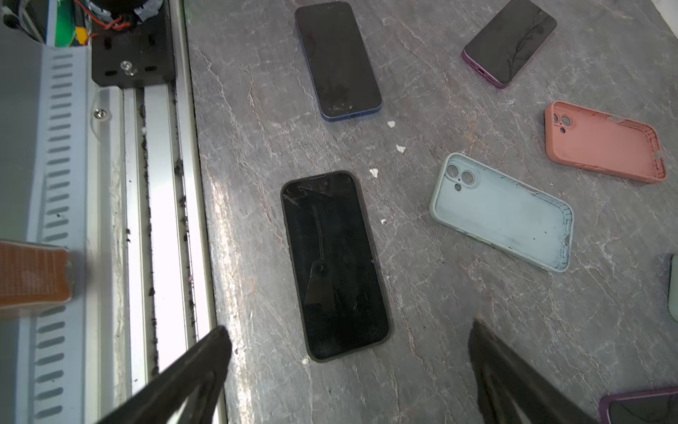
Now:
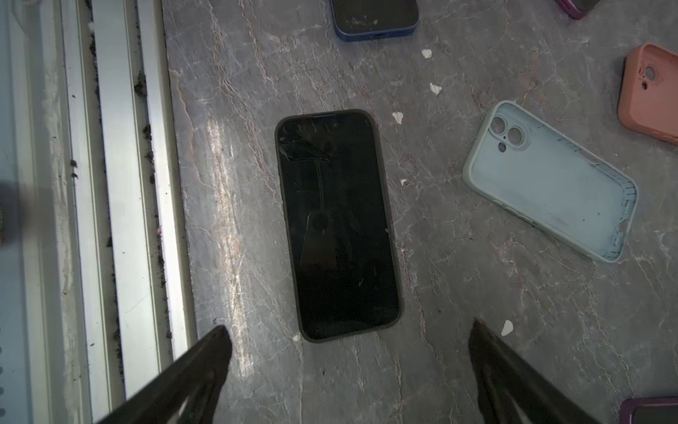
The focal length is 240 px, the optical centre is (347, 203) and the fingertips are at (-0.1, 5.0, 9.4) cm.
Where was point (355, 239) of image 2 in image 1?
[347, 270]
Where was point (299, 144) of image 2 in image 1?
[299, 200]
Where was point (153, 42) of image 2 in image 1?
[188, 136]
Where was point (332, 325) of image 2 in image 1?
[334, 345]
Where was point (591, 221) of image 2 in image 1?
[540, 239]
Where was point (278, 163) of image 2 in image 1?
[283, 216]
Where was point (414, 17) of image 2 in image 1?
[379, 100]
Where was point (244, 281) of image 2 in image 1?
[259, 315]
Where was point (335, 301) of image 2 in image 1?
[335, 324]
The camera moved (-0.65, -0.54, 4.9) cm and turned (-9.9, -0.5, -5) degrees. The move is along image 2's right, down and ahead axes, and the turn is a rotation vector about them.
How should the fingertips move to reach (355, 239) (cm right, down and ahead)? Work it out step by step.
Match in image 1: (347, 270)
Lens distortion: small, but non-square pixels can throw off triangulation
Depth ≈ 17.6 cm
Right of the camera = (x − centre x) × depth ÷ focal length = (355 − 347) × 17.6 ÷ 240 = 0.6 cm
Down from the camera = (y − centre y) × depth ÷ focal length = (239 − 203) × 17.6 ÷ 240 = 2.6 cm
From the fingertips = (right, down, depth) − fingertips = (0.6, 2.6, 17.6) − (-0.1, 5.0, 9.4) = (0.7, -2.4, 8.2) cm
Between the fingers? no
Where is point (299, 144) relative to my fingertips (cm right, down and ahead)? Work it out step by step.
Match in image 1: (299, 200)
Lens distortion: small, but non-square pixels can throw off triangulation
Depth ≈ 17.1 cm
Right of the camera ≈ -3.5 cm
Down from the camera ≈ -3.9 cm
From the fingertips = (right, down, depth) − fingertips = (-3.5, -3.9, 17.1) − (-0.1, 5.0, 9.4) = (-3.4, -8.9, 7.7) cm
Between the fingers? no
